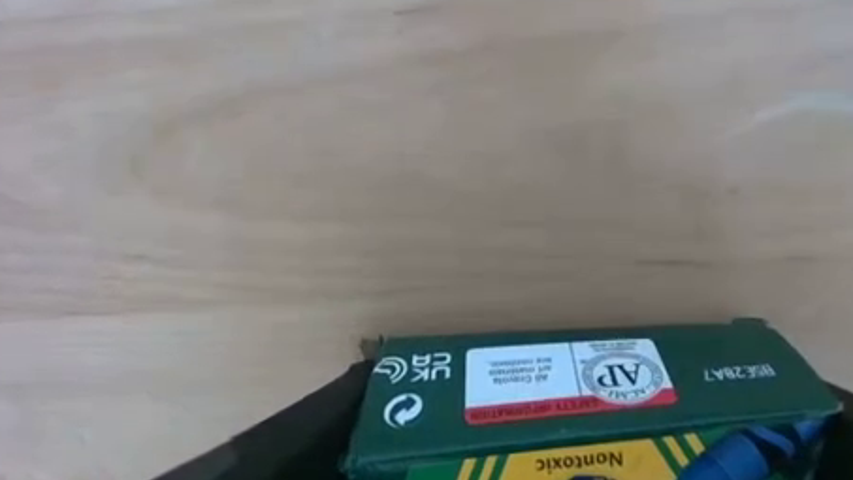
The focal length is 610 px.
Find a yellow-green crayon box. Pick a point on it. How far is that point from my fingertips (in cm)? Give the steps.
Where the fingertips would meet: pixel (575, 393), depth ≈ 11.0 cm
Yellow-green crayon box: pixel (582, 460), depth ≈ 7.9 cm
Forward = object depth - fingertip depth = 7.9 - 11.0 = -3.1 cm
Right of the fingertips ≈ -0.2 cm
Down from the fingertips ≈ 0.4 cm
Distance = √(forward² + right² + down²) = √((-3.1)² + (-0.2)² + 0.4²) = 3.1 cm
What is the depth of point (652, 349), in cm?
9.4
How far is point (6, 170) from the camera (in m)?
0.10
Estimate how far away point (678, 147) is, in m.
0.10
